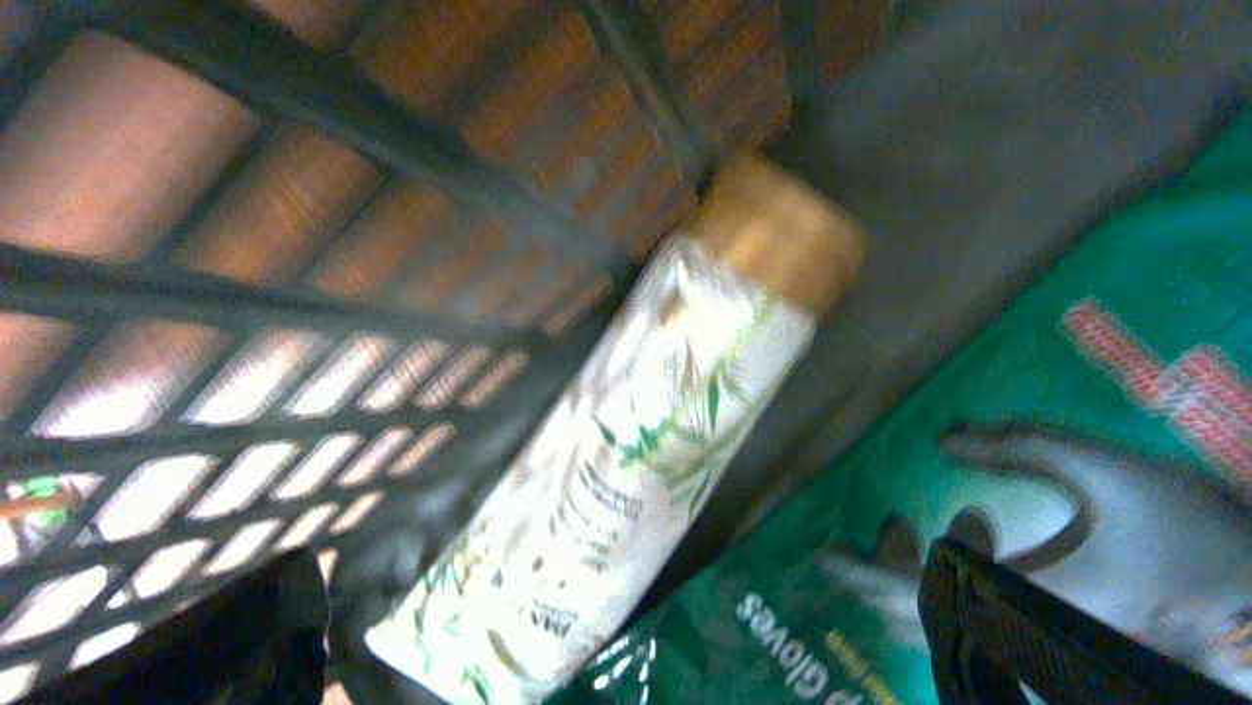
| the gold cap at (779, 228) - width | 26 mm |
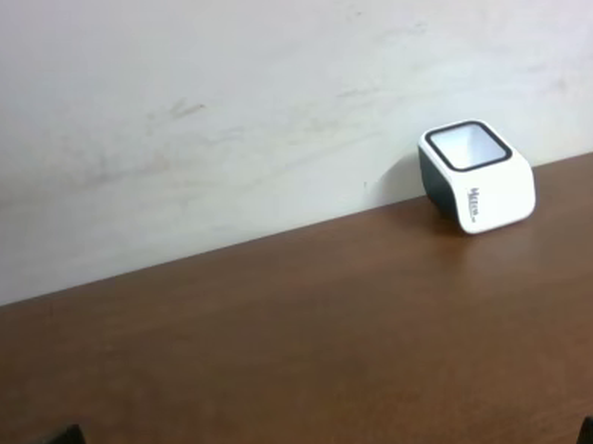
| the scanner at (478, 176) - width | 115 mm |
